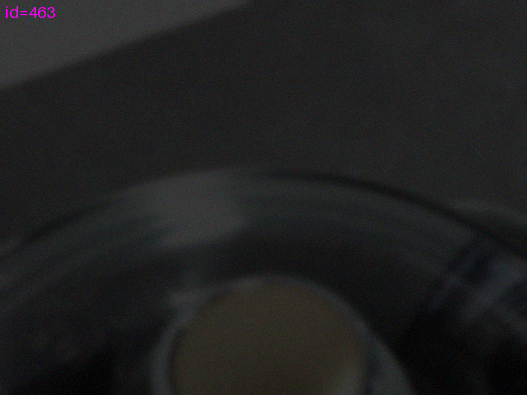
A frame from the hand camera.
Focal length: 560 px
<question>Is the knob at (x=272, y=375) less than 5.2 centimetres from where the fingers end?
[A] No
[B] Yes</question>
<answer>B</answer>
